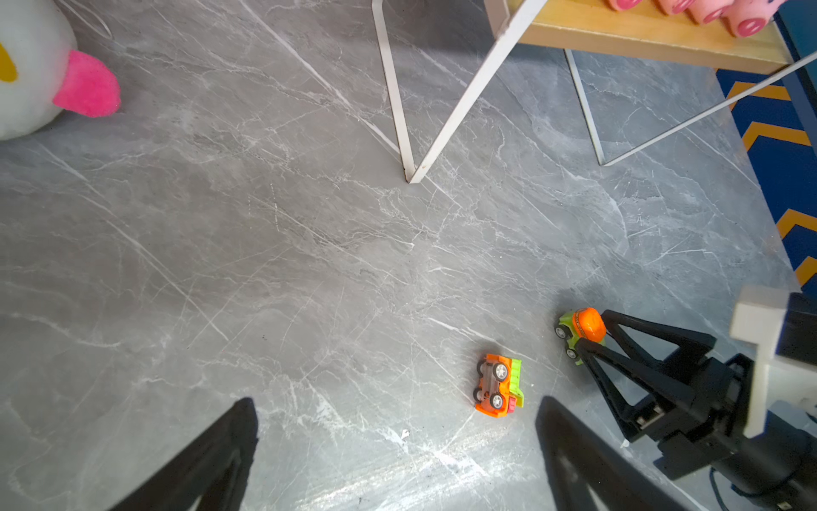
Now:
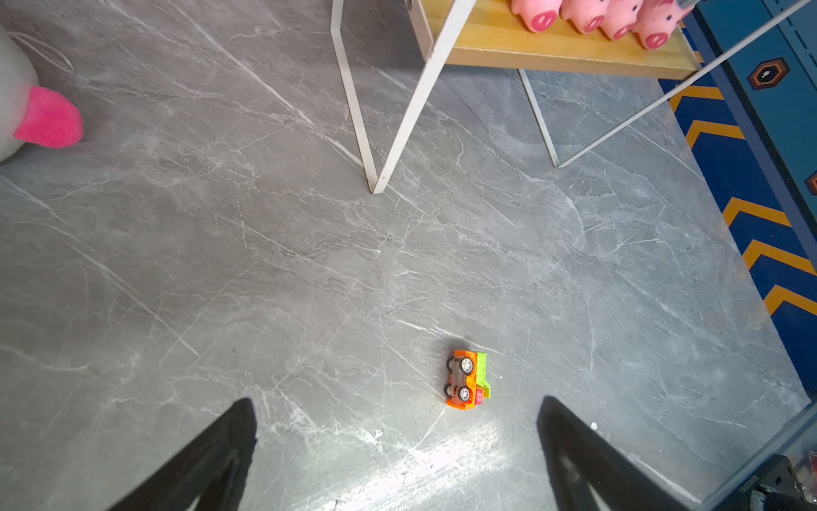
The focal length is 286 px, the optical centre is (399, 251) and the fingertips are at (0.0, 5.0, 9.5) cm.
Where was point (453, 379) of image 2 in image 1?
[484, 383]
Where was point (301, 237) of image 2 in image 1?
[334, 225]
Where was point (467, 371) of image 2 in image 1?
[501, 377]
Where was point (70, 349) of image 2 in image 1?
[104, 325]
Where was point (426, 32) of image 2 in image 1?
[501, 5]
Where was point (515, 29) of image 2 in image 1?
[597, 6]
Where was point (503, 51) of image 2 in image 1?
[582, 31]
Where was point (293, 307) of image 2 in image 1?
[324, 297]
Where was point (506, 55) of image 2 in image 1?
[585, 35]
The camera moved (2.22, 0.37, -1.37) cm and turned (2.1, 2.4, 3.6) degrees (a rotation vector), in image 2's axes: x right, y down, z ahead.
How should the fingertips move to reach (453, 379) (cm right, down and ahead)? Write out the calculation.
Match in image 1: (484, 383)
Lens distortion: small
With the camera's turn undone = (484, 383) rotated by (-2.1, -2.4, -3.6) degrees = (481, 389)
Parallax in x = 481 − 453 = 28 px
Pixels from centre = 481 − 399 = 82 px
Depth = (focal length × move right − pixels from centre × move ahead) ÷ parallax = (286 × 2.22 − 82 × (-1.37)) ÷ 28 = (634.92 − (-112.34)) ÷ 28 = 747.26 ÷ 28 = 26.7 cm
Right of the camera ≈ 5.0 cm
Down from the camera ≈ 11.2 cm
Offset = (right, down, depth) − fingertips = (5.0, 11.2, 26.7) − (0.0, 5.0, 9.5) = (5.0, 6.2, 17.2) cm
If I closed now, would that point be between the fingertips? no
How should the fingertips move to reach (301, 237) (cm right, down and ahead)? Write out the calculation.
Match in image 1: (334, 225)
Lens distortion: small
With the camera's turn undone = (334, 225) rotated by (-2.1, -2.4, -3.6) degrees = (320, 240)
Parallax in x = 320 − 301 = 19 px
Pixels from centre = 320 − 399 = -79 px
Depth = (focal length × move right − pixels from centre × move ahead) ÷ parallax = (286 × 2.22 − (-79) × (-1.37)) ÷ 19 = (634.92 − 108.23) ÷ 19 = 526.69 ÷ 19 = 27.7 cm
Right of the camera ≈ -9.4 cm
Down from the camera ≈ -1.2 cm
Offset = (right, down, depth) − fingertips = (-9.4, -1.2, 27.7) − (0.0, 5.0, 9.5) = (-9.4, -6.2, 18.2) cm
If I closed now, would that point be between the fingertips? no
